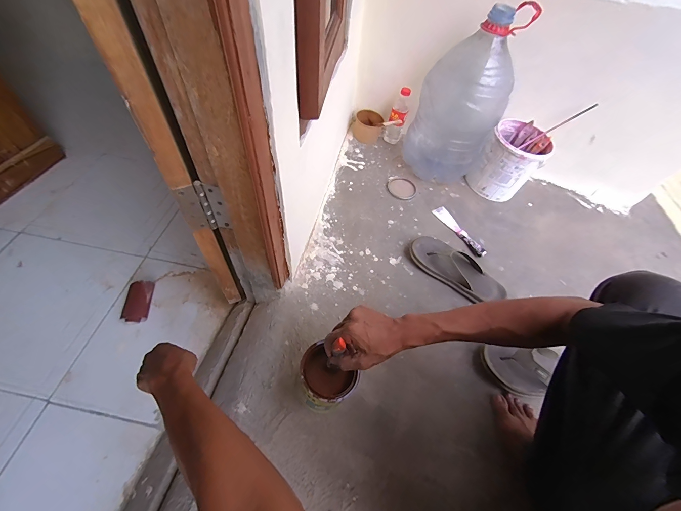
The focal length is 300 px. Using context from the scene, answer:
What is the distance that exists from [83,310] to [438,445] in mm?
915

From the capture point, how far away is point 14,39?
0.885m

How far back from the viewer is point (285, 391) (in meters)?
0.599

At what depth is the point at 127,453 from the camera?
2.116 ft

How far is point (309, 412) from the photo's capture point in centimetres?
58.7

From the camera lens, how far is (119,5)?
0.293 meters

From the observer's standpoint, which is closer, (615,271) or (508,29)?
(508,29)

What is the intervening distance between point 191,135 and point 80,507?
74.0cm

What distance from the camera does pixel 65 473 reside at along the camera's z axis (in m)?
0.605

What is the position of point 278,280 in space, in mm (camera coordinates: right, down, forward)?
(-136, 55, 661)

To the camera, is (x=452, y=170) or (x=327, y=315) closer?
(x=327, y=315)

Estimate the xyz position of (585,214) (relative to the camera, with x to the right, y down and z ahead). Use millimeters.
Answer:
(817, -137, 1009)

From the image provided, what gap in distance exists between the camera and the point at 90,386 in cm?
69.0

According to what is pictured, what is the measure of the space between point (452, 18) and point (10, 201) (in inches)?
57.59

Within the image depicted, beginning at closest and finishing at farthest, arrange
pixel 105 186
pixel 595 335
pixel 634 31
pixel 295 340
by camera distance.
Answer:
pixel 595 335, pixel 295 340, pixel 634 31, pixel 105 186

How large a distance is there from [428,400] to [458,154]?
683 mm

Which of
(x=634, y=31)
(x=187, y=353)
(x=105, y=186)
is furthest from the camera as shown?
(x=105, y=186)

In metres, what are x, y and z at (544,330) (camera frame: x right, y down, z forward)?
(0.277, 0.101, 0.411)

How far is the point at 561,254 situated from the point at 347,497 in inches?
33.80

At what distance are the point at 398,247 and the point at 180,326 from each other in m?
0.622

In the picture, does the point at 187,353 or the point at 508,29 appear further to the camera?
the point at 508,29

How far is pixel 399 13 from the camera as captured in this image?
34.43 inches

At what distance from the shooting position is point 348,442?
568mm
